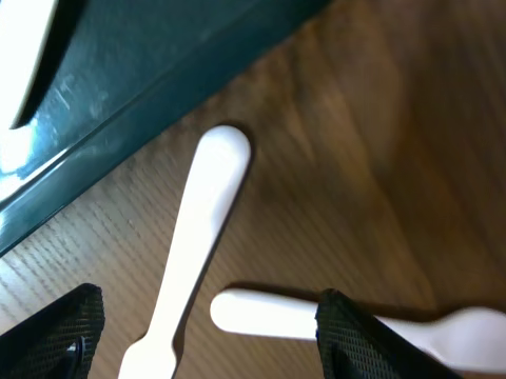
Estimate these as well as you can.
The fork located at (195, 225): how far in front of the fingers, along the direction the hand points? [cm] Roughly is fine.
Approximately 6 cm
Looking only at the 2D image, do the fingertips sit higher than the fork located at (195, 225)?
No
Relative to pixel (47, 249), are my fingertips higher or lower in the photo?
Lower
